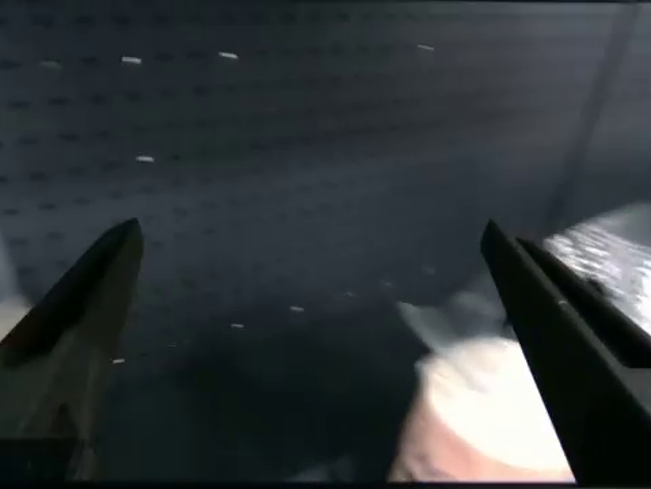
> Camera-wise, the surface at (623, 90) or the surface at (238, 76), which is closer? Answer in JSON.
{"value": "surface at (238, 76)"}
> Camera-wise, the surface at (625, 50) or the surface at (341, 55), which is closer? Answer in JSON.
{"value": "surface at (341, 55)"}
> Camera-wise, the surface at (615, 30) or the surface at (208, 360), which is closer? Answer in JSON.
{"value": "surface at (208, 360)"}
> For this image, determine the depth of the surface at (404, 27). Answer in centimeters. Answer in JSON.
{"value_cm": 45.7}
